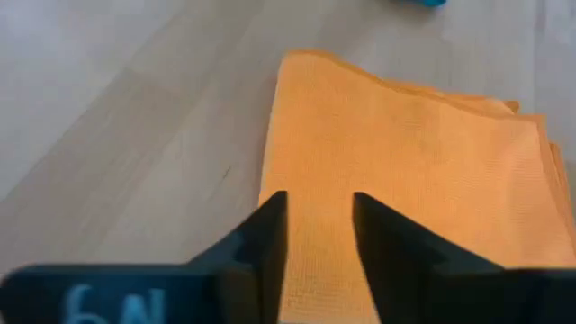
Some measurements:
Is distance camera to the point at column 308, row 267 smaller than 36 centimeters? Yes
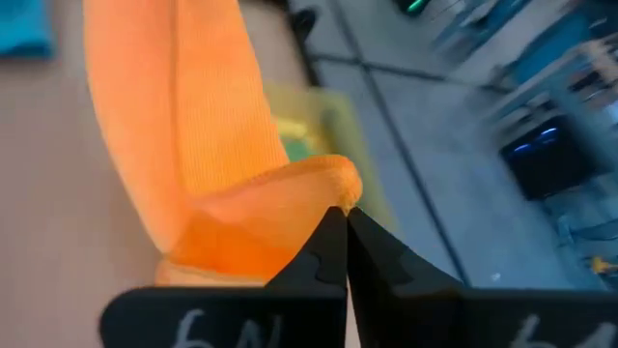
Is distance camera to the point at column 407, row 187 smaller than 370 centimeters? Yes
